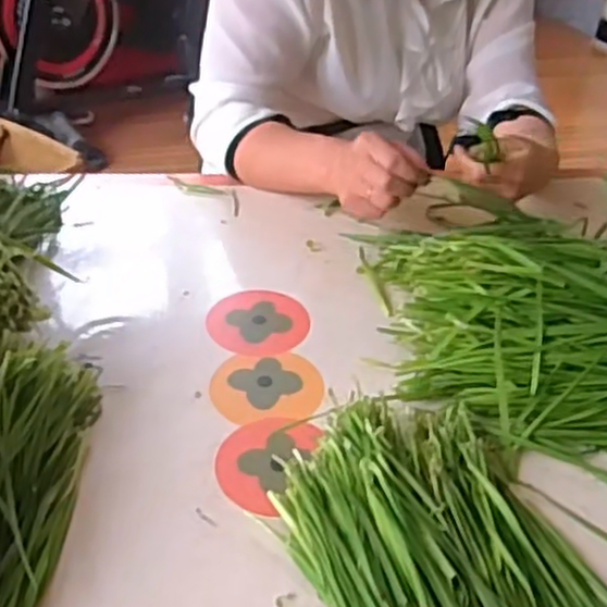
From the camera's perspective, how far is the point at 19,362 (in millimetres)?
582

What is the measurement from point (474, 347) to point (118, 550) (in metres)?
0.321

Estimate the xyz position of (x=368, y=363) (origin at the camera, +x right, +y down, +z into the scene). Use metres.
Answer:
(0.056, 0.053, 0.667)

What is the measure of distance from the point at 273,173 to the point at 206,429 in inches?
15.03

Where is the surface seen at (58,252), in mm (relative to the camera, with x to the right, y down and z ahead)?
(-248, -48, 810)

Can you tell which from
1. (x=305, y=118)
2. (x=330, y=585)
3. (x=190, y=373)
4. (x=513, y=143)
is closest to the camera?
(x=330, y=585)

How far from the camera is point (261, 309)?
0.737 metres

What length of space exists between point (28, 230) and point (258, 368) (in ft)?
1.075

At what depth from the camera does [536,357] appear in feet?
2.029

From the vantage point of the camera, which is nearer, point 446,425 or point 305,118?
point 446,425

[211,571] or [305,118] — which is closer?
[211,571]

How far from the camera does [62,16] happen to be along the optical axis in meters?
2.456

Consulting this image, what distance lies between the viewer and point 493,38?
1.045 m

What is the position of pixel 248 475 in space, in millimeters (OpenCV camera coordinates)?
(-41, 129, 567)

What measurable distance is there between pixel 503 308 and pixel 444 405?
0.319 ft

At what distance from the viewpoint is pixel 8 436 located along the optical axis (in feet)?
1.769

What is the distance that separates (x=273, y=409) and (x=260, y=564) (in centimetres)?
15.0

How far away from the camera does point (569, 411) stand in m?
0.597

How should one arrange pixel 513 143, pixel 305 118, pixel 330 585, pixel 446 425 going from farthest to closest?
1. pixel 305 118
2. pixel 513 143
3. pixel 446 425
4. pixel 330 585

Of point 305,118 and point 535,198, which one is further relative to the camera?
point 305,118

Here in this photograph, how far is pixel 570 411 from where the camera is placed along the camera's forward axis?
597mm

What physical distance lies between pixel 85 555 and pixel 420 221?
0.550 metres

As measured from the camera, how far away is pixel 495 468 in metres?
0.581
